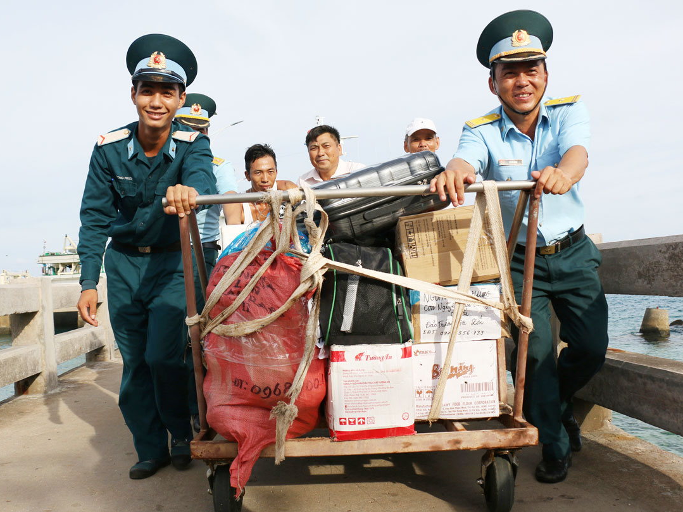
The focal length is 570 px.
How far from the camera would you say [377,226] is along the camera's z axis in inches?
106

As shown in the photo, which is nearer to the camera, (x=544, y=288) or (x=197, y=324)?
(x=197, y=324)

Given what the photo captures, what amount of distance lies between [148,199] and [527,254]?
7.00 feet

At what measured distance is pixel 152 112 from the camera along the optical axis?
3.20m

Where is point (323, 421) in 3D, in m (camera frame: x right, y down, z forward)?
(-0.08, 0.74, 2.54)

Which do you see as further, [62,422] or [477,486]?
[62,422]

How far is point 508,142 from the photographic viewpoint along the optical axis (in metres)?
3.12

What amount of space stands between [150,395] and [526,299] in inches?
88.5

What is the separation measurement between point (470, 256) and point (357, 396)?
2.45ft

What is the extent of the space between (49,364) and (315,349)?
4391mm

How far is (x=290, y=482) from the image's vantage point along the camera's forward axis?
2999 millimetres

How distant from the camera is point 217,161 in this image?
4.66 meters

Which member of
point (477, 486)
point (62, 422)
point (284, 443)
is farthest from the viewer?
point (62, 422)

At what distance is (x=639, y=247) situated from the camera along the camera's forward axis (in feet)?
10.4

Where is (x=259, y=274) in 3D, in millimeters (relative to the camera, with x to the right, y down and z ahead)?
(-338, 79, 2356)

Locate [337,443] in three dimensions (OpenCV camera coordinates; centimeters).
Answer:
(-2, 76, 230)

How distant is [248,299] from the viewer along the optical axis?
2.40 m

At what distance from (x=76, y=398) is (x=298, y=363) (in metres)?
3.95

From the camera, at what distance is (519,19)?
299 centimetres

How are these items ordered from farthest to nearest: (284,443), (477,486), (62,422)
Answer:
(62,422) > (477,486) > (284,443)

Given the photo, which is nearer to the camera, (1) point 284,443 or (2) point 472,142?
(1) point 284,443

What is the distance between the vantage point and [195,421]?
14.0 feet

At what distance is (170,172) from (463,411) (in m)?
2.08
